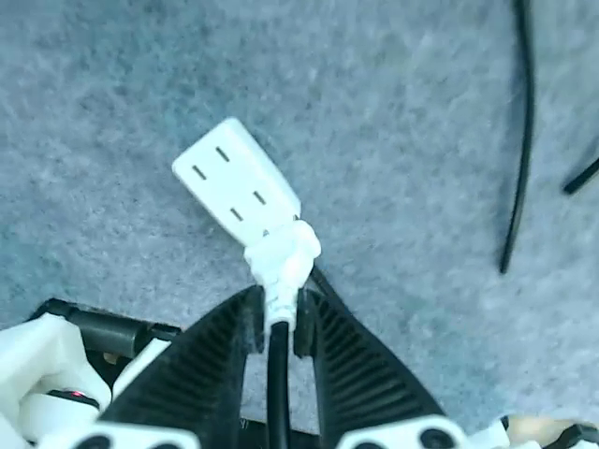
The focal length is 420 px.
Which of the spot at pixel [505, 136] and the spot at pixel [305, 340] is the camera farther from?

the spot at pixel [505, 136]

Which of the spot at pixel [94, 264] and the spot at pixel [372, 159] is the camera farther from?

the spot at pixel [94, 264]

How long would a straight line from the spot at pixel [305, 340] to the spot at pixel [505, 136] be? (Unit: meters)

0.114m

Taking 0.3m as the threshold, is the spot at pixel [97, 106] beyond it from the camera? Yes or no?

no

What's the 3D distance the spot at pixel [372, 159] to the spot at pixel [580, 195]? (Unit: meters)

0.086m

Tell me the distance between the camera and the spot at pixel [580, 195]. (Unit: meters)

0.173m

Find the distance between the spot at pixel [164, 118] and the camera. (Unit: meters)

0.173m

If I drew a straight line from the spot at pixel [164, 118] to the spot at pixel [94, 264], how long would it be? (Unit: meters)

0.079m

